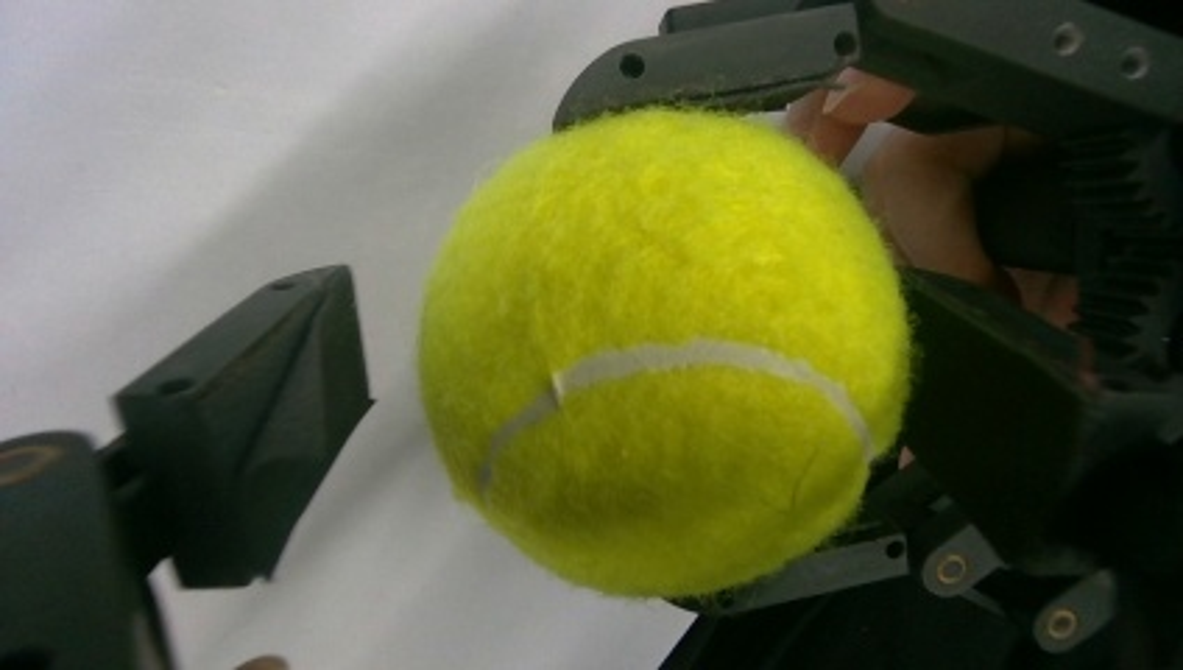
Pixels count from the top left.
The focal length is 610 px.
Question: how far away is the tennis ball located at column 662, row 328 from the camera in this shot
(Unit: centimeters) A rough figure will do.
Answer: 5 cm from the camera.

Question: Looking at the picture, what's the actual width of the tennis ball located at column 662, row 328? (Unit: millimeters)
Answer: Around 53 mm, I'd say.

